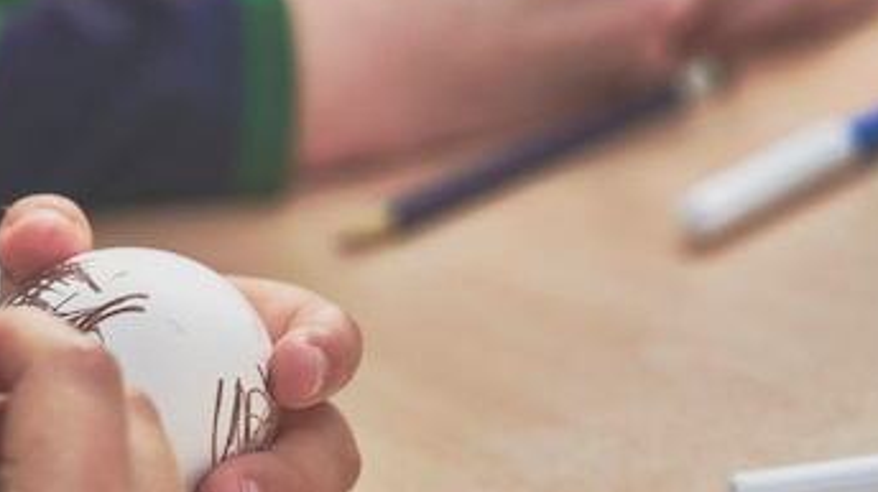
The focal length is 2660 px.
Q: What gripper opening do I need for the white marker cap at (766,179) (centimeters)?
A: 1.4
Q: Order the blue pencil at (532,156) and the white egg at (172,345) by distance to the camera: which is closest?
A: white egg
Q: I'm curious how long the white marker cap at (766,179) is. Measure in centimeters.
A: 4.9
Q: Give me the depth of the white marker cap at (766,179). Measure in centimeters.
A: 68.2
